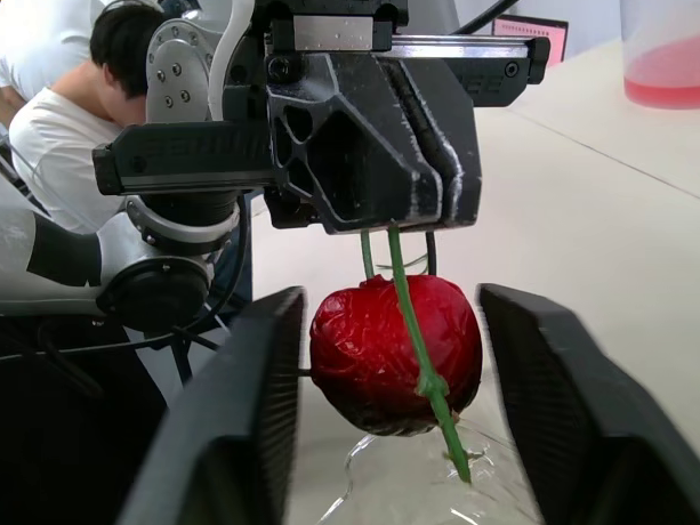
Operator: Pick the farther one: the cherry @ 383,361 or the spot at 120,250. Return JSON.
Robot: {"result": "spot at 120,250"}
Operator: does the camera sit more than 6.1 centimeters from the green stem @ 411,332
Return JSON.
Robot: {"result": true}
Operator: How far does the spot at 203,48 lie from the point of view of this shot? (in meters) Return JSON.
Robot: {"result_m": 0.194}
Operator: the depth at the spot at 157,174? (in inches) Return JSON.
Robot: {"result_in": 4.7}
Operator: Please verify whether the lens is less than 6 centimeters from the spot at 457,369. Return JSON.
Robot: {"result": false}
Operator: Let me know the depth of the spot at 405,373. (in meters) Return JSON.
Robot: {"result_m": 0.080}
